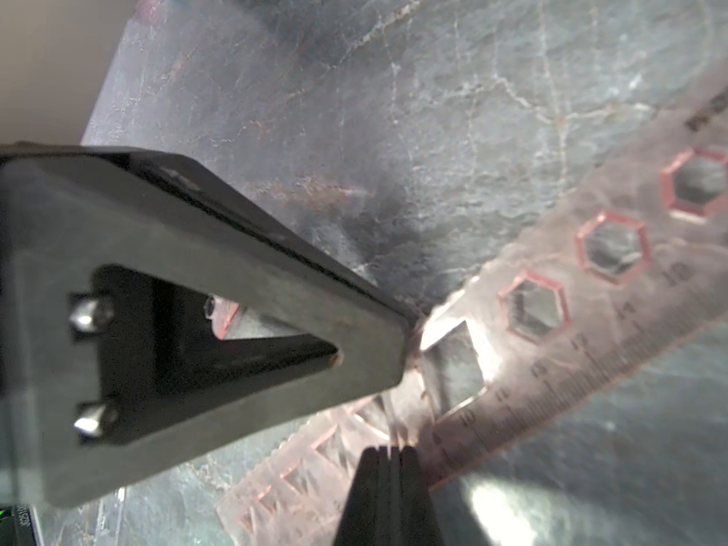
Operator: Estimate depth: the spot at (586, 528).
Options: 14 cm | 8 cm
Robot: 8 cm
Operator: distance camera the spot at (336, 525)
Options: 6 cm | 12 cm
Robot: 12 cm
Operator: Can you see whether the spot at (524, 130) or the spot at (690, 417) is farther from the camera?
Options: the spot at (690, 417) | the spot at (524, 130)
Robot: the spot at (524, 130)
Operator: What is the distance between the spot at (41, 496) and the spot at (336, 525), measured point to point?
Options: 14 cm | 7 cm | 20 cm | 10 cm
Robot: 7 cm
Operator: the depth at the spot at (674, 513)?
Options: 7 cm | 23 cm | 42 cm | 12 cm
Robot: 7 cm
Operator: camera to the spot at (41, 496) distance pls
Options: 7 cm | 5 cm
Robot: 7 cm
